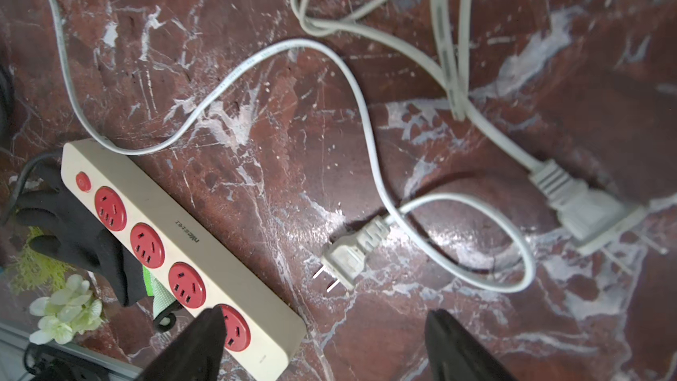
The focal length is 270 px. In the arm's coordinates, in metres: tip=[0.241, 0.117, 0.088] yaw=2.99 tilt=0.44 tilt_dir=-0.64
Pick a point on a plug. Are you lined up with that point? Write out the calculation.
Plug: pixel (343, 259)
Where the gripper would land: (373, 223)
Gap right in the image ≈ -0.016 m
Gap up in the image ≈ -0.022 m
Image right, in the arm's axes = (cos(yaw), sin(yaw)) = (cos(2.99), sin(2.99)) = (-0.989, 0.151)
Image up, in the arm's axes = (-sin(yaw), cos(yaw)) = (-0.151, -0.989)
Move = gap right × image right + gap up × image up = -0.016 × (-0.989, 0.151) + (-0.022) × (-0.151, -0.989) = (0.019, 0.019) m
Goal = tip + move = (0.241, 0.117) + (0.019, 0.019) = (0.260, 0.136) m
Length of the move = √(0.019² + 0.019²) = 0.027 m
Lined up (within 0.02 m)? 0.027 ≥ 0.02, so no
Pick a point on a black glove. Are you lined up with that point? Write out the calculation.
Black glove: pixel (83, 244)
Where the gripper would land: (373, 223)
Gap right in the image ≈ -0.307 m
Gap up in the image ≈ -0.078 m
Image right, in the arm's axes = (cos(yaw), sin(yaw)) = (cos(2.99), sin(2.99)) = (-0.989, 0.151)
Image up, in the arm's axes = (-sin(yaw), cos(yaw)) = (-0.151, -0.989)
Move = gap right × image right + gap up × image up = -0.307 × (-0.989, 0.151) + (-0.078) × (-0.151, -0.989) = (0.315, 0.031) m
Goal = tip + move = (0.241, 0.117) + (0.315, 0.031) = (0.556, 0.148) m
Length of the move = √(0.315² + 0.031²) = 0.317 m
Lined up (within 0.02 m)? 0.317 ≥ 0.02, so no
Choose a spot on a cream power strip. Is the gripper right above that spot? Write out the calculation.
Cream power strip: pixel (182, 254)
Where the gripper would land: (373, 223)
Gap right in the image ≈ -0.137 m
Gap up in the image ≈ -0.040 m
Image right, in the arm's axes = (cos(yaw), sin(yaw)) = (cos(2.99), sin(2.99)) = (-0.989, 0.151)
Image up, in the arm's axes = (-sin(yaw), cos(yaw)) = (-0.151, -0.989)
Move = gap right × image right + gap up × image up = -0.137 × (-0.989, 0.151) + (-0.040) × (-0.151, -0.989) = (0.142, 0.019) m
Goal = tip + move = (0.241, 0.117) + (0.142, 0.019) = (0.383, 0.136) m
Length of the move = √(0.142² + 0.019²) = 0.143 m
Lined up (within 0.02 m)? 0.143 ≥ 0.02, so no
